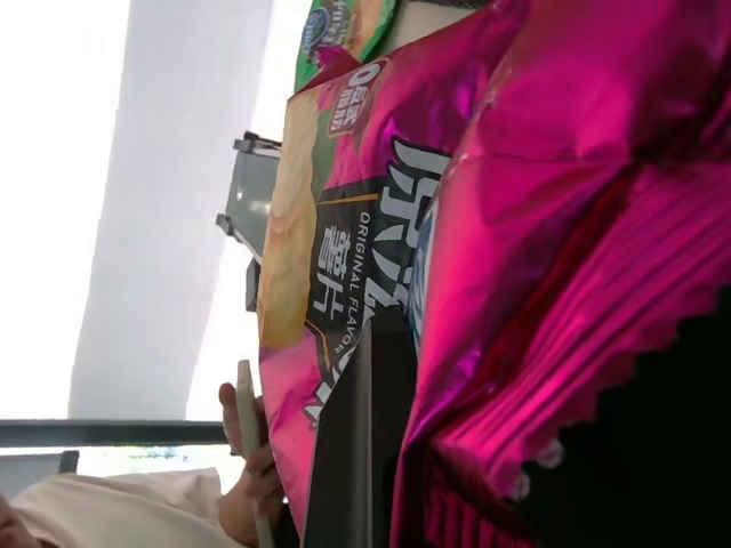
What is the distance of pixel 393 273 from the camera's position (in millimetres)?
100

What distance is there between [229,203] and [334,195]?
0.569 meters

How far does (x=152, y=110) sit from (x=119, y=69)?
0.260 feet

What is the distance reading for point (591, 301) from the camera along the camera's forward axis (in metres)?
0.062

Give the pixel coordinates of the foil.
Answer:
[547, 170]

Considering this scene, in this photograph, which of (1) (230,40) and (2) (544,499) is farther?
(1) (230,40)

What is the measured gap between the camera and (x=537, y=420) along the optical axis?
63 mm

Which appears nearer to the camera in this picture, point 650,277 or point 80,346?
point 650,277

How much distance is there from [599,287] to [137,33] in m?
0.889

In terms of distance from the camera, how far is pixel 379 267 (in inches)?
4.08

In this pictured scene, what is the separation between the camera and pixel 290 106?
0.483 ft

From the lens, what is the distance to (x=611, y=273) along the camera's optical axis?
0.062 metres

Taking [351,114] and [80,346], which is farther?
[80,346]

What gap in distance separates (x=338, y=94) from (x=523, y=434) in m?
0.099

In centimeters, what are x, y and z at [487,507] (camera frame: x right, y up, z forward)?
(1.9, -3.7, 7.0)

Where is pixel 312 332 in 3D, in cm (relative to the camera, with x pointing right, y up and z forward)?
(-1.5, -1.6, 12.9)

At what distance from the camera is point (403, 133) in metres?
0.097

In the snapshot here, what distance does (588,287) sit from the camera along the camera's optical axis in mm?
63
